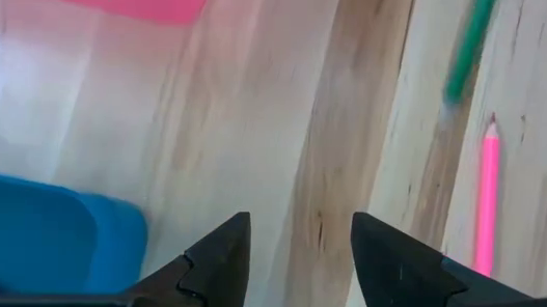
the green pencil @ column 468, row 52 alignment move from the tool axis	0.102 meters to the right and 0.054 meters up
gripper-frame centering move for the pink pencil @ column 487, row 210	0.108 meters to the right and 0.029 meters down
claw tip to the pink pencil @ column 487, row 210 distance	0.133 meters
